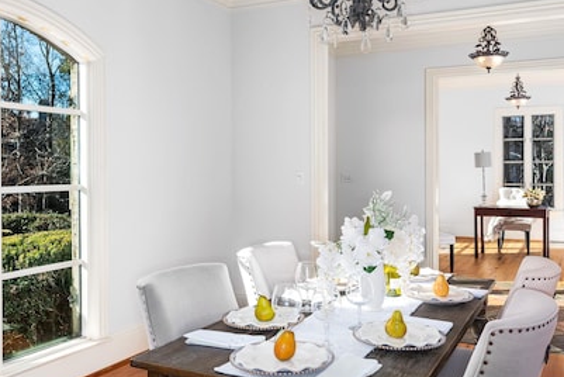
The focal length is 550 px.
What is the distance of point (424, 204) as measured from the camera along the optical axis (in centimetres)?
608

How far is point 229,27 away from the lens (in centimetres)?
482

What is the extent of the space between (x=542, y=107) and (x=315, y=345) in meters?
8.78

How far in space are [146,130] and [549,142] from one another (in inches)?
303

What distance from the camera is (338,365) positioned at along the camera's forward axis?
1723 mm

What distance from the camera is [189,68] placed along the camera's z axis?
171 inches

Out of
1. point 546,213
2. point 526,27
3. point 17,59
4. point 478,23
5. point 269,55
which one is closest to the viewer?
point 17,59

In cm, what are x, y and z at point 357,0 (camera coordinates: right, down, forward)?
(34, -84, 242)

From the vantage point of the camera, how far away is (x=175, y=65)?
4207mm

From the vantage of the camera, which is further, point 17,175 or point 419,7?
point 419,7

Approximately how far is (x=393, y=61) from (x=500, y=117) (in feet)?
13.7

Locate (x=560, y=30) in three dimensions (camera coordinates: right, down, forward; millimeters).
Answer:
(2905, -1651, 5551)

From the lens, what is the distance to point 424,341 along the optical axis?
190cm

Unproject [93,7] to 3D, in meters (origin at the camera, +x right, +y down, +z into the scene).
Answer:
(-1.19, -1.15, 3.55)

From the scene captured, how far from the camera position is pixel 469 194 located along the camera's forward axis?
9751mm

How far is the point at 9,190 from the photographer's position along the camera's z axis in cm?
314

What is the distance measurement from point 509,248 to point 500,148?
1879 millimetres

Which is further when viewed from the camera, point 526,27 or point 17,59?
point 526,27

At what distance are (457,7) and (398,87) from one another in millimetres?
2291

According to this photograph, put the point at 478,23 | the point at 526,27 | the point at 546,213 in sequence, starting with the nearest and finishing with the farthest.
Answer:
1. the point at 478,23
2. the point at 526,27
3. the point at 546,213

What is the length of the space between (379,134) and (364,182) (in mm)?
582

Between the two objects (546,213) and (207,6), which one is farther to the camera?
(546,213)

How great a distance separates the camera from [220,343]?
6.46 feet
